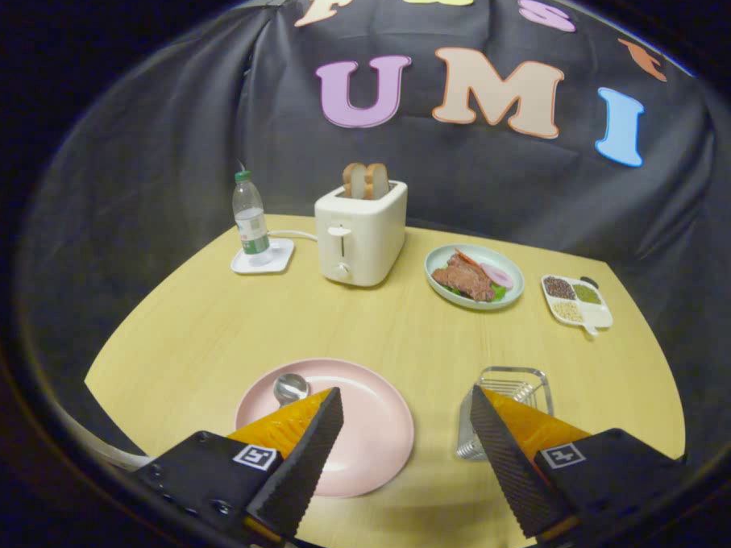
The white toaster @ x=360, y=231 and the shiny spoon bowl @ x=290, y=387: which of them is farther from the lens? The white toaster, I'd say.
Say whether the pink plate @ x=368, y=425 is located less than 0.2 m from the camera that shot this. No.
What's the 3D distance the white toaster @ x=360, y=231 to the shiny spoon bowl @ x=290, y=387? Just about 0.281 m.
